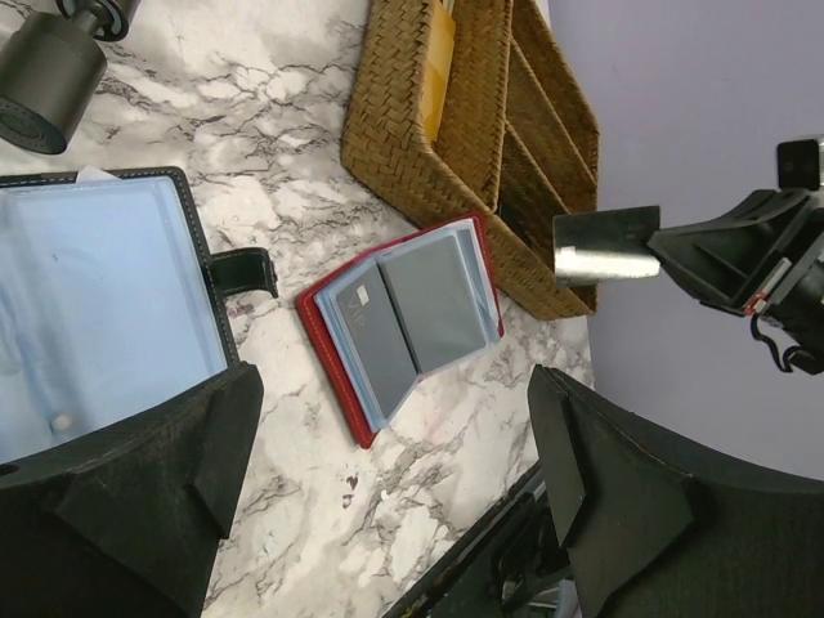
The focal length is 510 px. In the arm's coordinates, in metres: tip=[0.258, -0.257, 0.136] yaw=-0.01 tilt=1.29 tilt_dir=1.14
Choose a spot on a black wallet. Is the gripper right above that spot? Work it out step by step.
Black wallet: pixel (130, 398)
Where the gripper would land: (168, 390)
Offset right in the image ≈ -0.020 m
Offset up in the image ≈ -0.004 m
Image right, in the arm's axes = (cos(yaw), sin(yaw)) = (cos(-0.01), sin(-0.01)) = (1.000, -0.010)
Image up, in the arm's axes = (-sin(yaw), cos(yaw)) = (0.010, 1.000)
Move = offset right * image right + offset up * image up = -0.020 * (1.000, -0.010) + (-0.004) * (0.010, 1.000) = (-0.020, -0.004) m
New position = tip + move = (0.258, -0.257) + (-0.020, -0.004) = (0.238, -0.261) m
Distance to move = sqrt((-0.020)^2 + (-0.004)^2) = 0.02040 m
Lined up (within 0.02 m)? 0.02040 >= 0.02, so no
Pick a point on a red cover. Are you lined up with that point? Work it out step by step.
Red cover: pixel (307, 308)
Where the gripper would land: (168, 390)
Offset right in the image ≈ 0.070 m
Offset up in the image ≈ 0.048 m
Image right, in the arm's axes = (cos(yaw), sin(yaw)) = (cos(-0.01), sin(-0.01)) = (1.000, -0.010)
Image up, in the arm's axes = (-sin(yaw), cos(yaw)) = (0.010, 1.000)
Move = offset right * image right + offset up * image up = 0.070 * (1.000, -0.010) + 0.048 * (0.010, 1.000) = (0.070, 0.047) m
New position = tip + move = (0.258, -0.257) + (0.070, 0.047) = (0.328, -0.210) m
Distance to move = sqrt(0.070^2 + 0.047^2) = 0.084 m
Lined up (within 0.02 m)? 0.084 >= 0.02, so no
